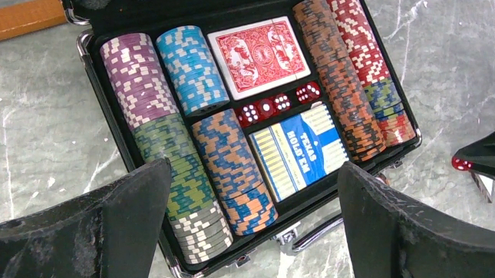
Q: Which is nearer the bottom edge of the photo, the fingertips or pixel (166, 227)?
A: Pixel (166, 227)
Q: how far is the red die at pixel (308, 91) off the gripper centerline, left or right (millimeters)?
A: Right 47 millimeters
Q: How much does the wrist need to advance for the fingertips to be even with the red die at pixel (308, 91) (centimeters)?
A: Approximately 15.5 centimeters
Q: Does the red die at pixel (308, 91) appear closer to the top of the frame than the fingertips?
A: Yes
